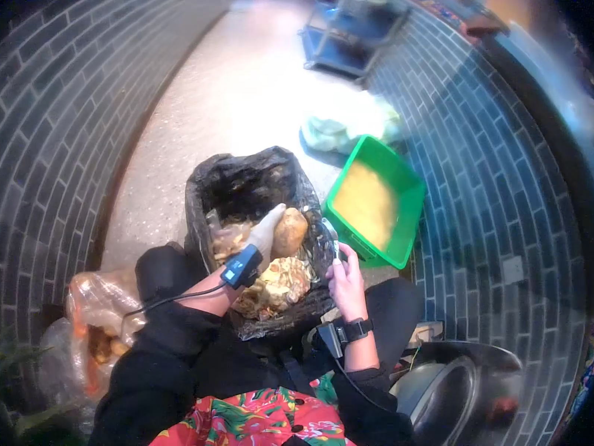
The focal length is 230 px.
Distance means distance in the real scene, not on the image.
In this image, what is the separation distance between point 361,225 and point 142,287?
2.760 ft

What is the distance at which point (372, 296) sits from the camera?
48.0 centimetres

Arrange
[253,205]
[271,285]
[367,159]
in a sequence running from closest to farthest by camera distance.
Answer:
[271,285] → [253,205] → [367,159]

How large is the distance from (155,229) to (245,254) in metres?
0.660

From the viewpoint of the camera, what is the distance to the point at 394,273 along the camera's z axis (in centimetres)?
101.5

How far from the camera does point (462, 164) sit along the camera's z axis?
0.767 metres

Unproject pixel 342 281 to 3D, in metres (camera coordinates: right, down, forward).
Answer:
(0.078, 0.099, 0.377)

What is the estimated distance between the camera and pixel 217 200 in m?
0.698

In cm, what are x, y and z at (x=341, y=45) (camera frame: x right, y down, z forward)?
(37.2, -137.6, 135.3)

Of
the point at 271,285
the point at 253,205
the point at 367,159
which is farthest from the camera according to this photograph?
the point at 367,159

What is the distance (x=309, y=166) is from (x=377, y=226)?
477mm

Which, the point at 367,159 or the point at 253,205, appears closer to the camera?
the point at 253,205

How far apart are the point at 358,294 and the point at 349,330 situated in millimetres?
65

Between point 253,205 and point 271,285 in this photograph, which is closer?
point 271,285

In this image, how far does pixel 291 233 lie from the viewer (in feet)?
1.391

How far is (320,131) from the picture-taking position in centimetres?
100.7

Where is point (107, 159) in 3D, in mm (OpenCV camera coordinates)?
(-705, -243, 609)

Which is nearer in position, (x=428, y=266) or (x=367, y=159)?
(x=428, y=266)

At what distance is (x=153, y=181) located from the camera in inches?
32.87

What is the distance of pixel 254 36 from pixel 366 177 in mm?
1575

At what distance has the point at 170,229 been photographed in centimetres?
79.7

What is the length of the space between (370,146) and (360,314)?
32.36 inches

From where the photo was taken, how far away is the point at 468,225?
73.1 centimetres
